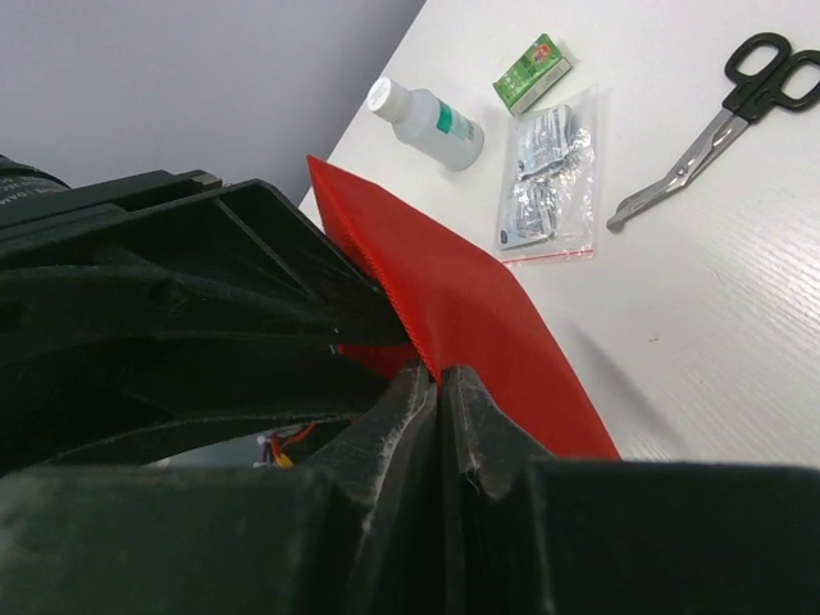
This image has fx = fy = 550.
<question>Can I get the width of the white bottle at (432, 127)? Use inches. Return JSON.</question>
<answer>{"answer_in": 1.6}</answer>
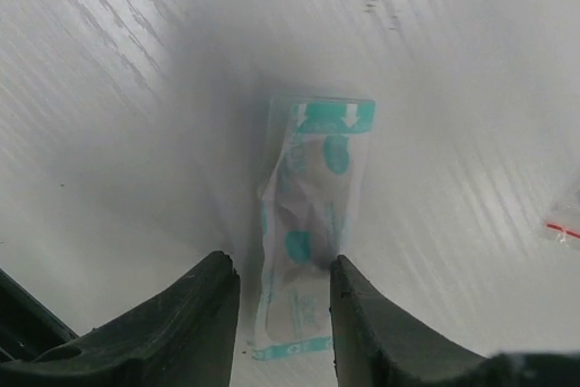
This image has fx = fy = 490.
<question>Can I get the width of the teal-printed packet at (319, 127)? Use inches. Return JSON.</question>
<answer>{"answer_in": 1.0}</answer>
